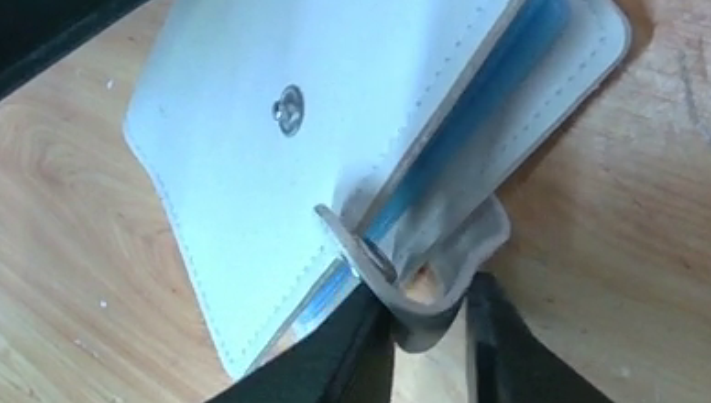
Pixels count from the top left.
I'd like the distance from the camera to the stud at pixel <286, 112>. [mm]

150 mm

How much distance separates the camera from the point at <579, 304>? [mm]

137 mm

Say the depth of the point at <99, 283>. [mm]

248 mm

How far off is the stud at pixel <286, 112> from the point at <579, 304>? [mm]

64 mm

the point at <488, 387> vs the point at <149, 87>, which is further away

the point at <149, 87>

